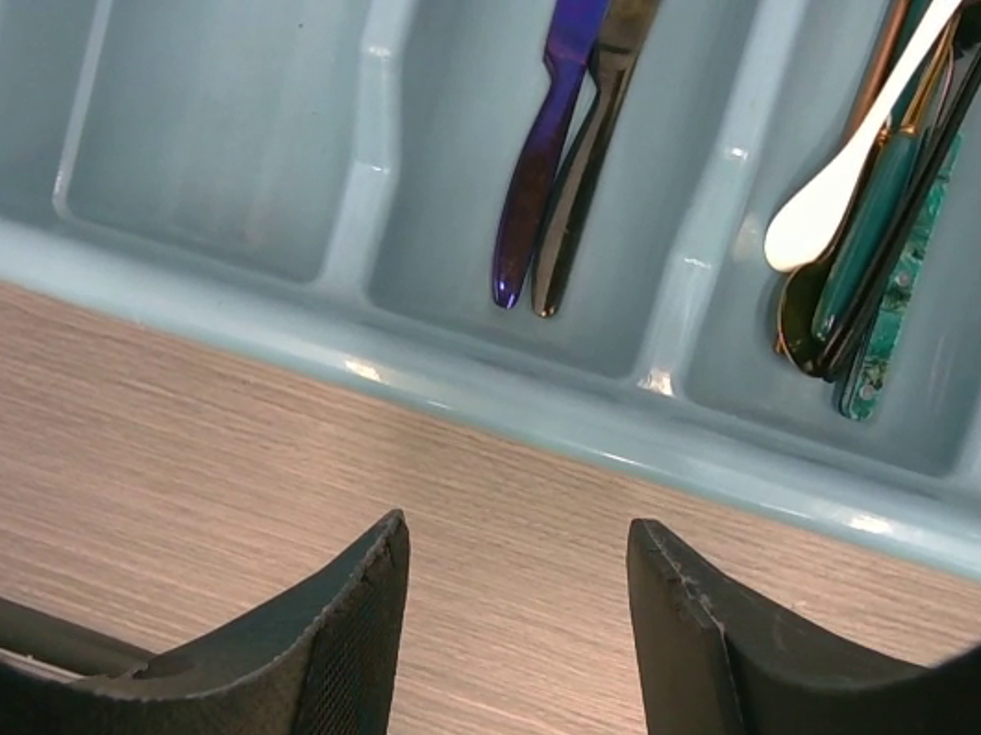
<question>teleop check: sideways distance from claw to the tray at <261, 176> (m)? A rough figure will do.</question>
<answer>0.11 m left</answer>
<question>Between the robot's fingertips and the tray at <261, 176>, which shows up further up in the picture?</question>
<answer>the tray at <261, 176></answer>
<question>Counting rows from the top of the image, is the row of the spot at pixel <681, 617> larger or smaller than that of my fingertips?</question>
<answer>larger</answer>
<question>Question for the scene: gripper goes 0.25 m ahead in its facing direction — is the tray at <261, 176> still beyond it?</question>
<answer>nope</answer>
